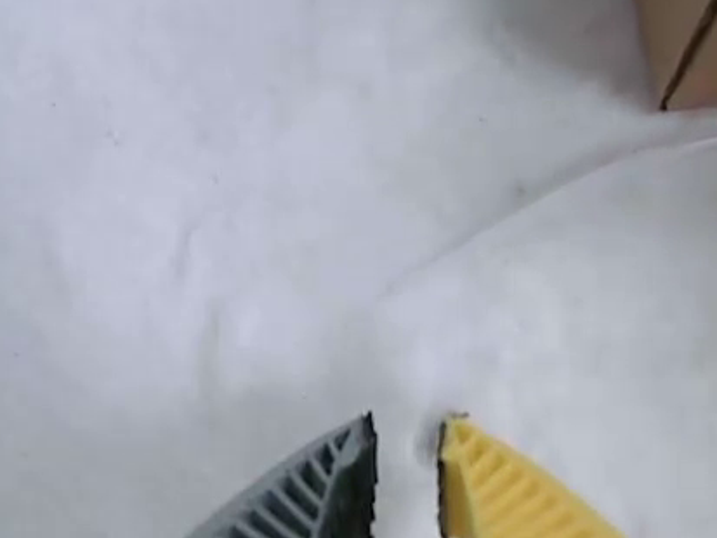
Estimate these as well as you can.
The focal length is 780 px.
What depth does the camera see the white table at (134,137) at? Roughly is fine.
19 cm.
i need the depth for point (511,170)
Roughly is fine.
18 cm.
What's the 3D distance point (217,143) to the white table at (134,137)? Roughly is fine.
2 cm.
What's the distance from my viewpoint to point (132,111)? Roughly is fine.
19 cm.
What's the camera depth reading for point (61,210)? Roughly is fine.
19 cm.
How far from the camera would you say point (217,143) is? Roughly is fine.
19 cm.
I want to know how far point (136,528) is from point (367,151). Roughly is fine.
10 cm.
